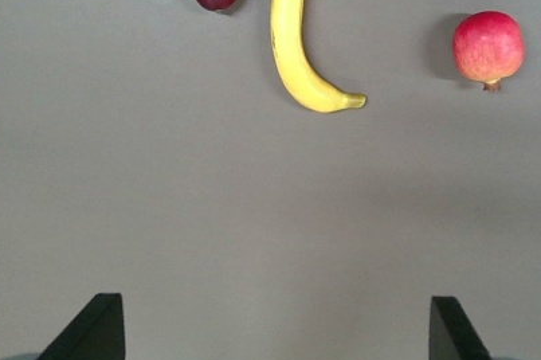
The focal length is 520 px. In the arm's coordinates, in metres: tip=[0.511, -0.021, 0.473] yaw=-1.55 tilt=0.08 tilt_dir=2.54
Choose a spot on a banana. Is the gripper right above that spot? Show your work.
Banana: at (306, 86)
Going straight down, the gripper lands at: (319, 117)
Offset right in the image: about -0.012 m
Offset up in the image: about 0.040 m
Image right, in the arm's axes = (cos(yaw), sin(yaw)) = (cos(-1.55), sin(-1.55)) = (0.021, -1.000)
Image up, in the arm's axes = (-sin(yaw), cos(yaw)) = (1.000, 0.021)
Move = offset right * image right + offset up * image up = -0.012 * (0.021, -1.000) + 0.040 * (1.000, 0.021) = (0.040, 0.013) m
New position = tip + move = (0.511, -0.021) + (0.040, 0.013) = (0.551, -0.008) m
Distance to move = sqrt(0.040^2 + 0.013^2) = 0.042 m
Lined up (within 0.02 m)? 0.042 >= 0.02, so no
